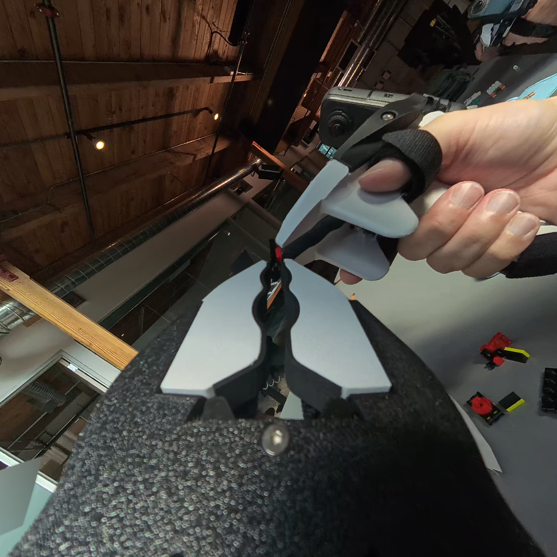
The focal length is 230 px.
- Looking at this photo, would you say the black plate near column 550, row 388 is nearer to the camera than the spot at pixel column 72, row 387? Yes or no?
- yes
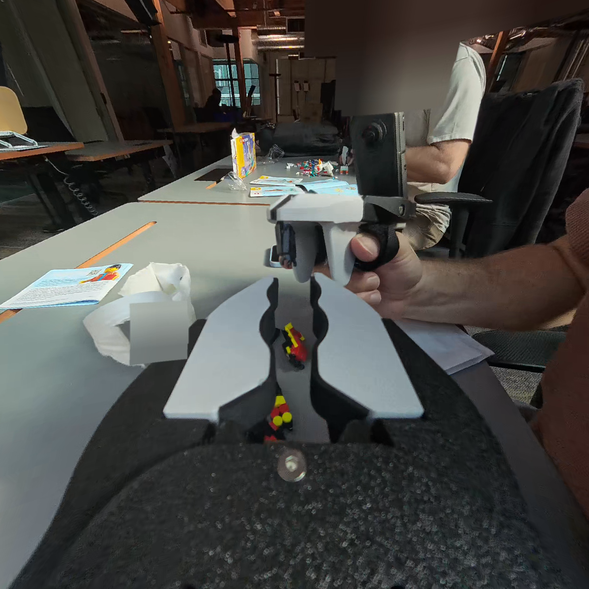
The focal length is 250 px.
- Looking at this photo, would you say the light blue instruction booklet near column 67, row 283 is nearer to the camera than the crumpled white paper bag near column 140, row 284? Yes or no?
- no
